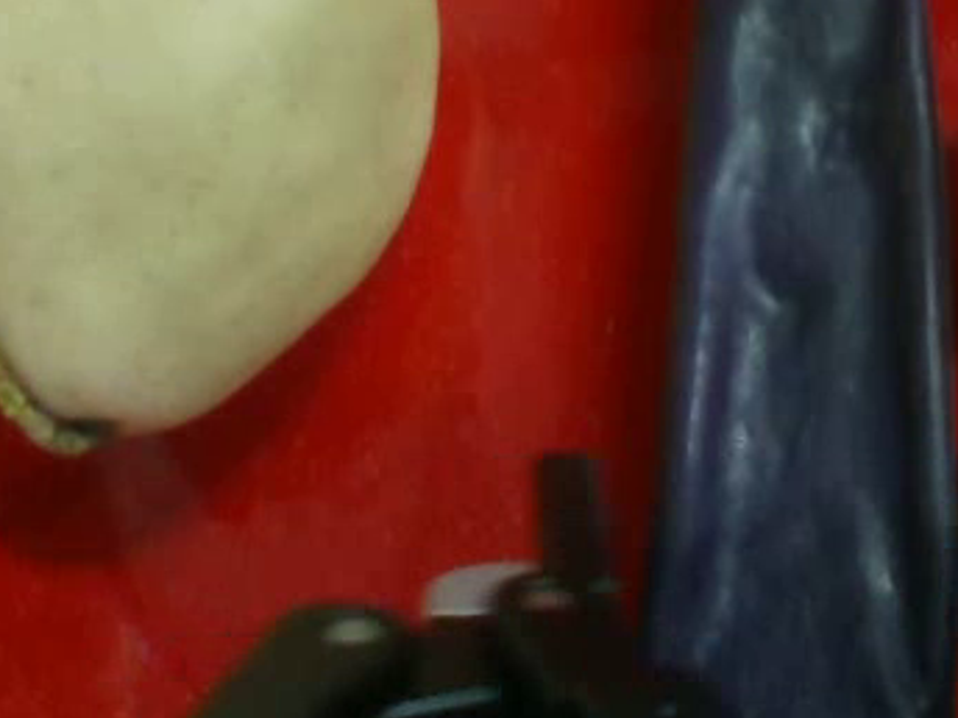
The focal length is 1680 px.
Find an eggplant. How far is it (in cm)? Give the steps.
Pixel: (806, 541)
Opposite edges: (686, 175), (942, 188)
Apparent size = √((942 − 686)² + (188 − 175)²) = 256 px
Physical size ≈ 3.1 cm
Distance = focal length × physical size / apparent size = 1680 × 3.1 / 256 = 20.3 cm
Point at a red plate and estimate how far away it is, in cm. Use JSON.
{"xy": [1, 613], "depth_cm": 22.2}
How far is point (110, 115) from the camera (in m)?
0.19
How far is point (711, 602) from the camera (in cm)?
18.9
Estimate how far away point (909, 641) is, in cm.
18.4
